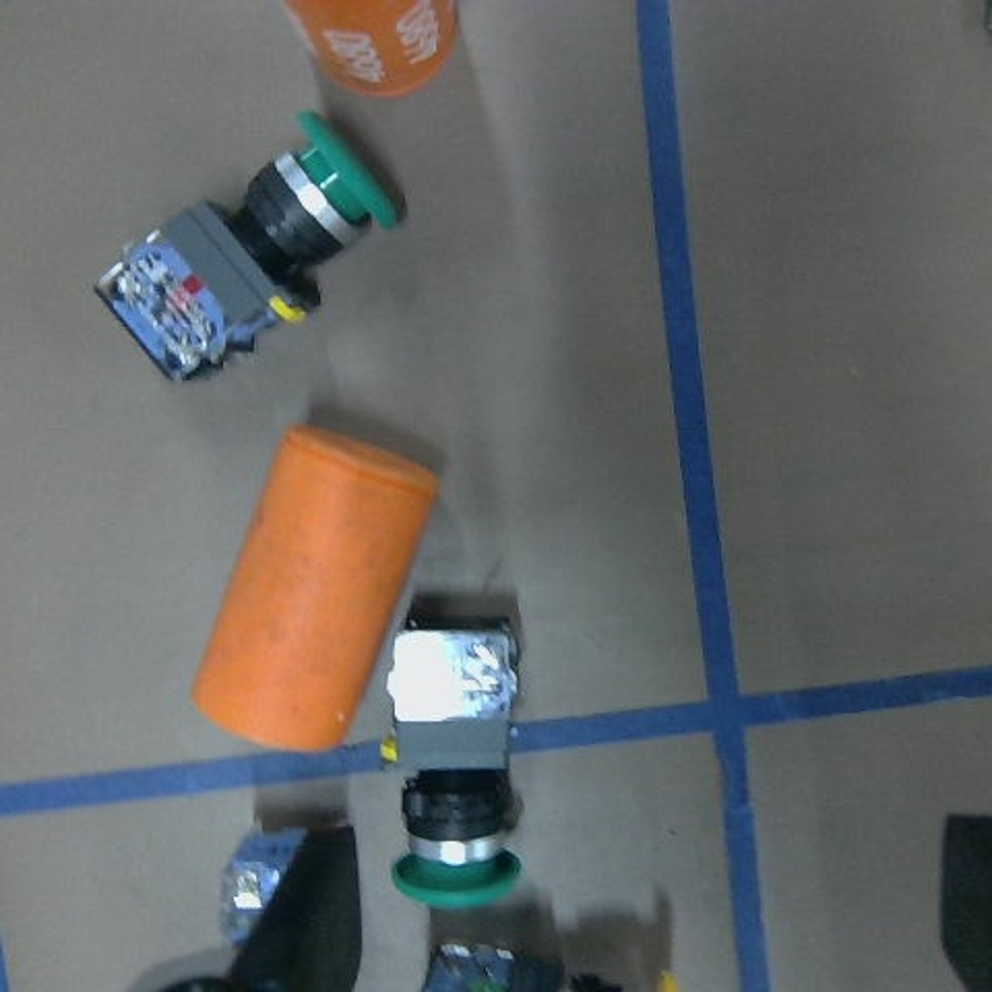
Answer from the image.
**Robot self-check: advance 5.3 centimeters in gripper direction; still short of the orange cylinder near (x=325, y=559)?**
Yes.

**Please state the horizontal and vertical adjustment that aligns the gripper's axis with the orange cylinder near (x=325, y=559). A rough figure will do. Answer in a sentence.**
In the plane perpendicular to the gripper's axis, the tool must move to align with the orange cylinder near (x=325, y=559) by 8 centimeters to the left and 3 centimeters up.

